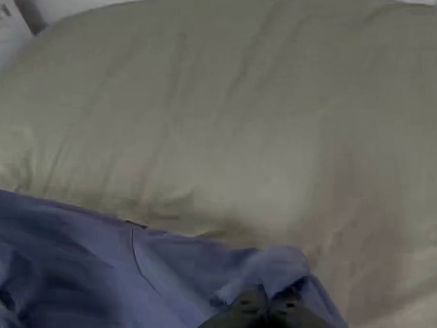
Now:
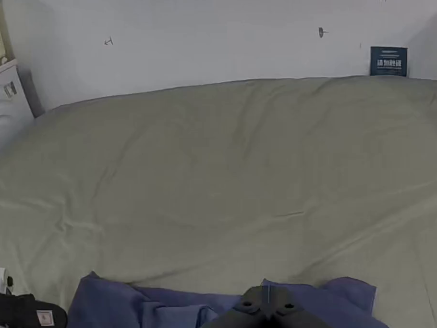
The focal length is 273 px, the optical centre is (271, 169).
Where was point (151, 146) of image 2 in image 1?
[127, 94]
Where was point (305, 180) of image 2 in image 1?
[317, 197]
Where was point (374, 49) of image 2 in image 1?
out of view
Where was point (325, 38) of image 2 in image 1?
out of view
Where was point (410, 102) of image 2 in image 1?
out of view
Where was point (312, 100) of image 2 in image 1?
[359, 35]
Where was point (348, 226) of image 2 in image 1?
[359, 304]
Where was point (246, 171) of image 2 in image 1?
[234, 162]
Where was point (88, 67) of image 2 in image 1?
out of view
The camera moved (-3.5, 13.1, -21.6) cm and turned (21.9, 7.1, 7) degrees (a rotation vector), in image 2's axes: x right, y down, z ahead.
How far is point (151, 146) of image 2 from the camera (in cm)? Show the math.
In image 1: (127, 94)
Lens distortion: too large to triangulate
Depth by eye: about 67.0 cm
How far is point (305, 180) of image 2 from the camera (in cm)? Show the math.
In image 1: (317, 197)
Lens distortion: small
With the camera's turn undone = (317, 197) rotated by (-21.9, -7.1, -7) degrees = (296, 306)
Shift in y = 306 - 180 = 126 px
Pixels from centre = 306 - 169 = 137 px
Depth = (focal length * move down - pixels from centre * move ahead) / shift = (273 * 13.1 - 137 * (-21.6)) / 126 = (3576.3 - (-2959.2)) / 126 = 6535.5 / 126 = 51.9 cm
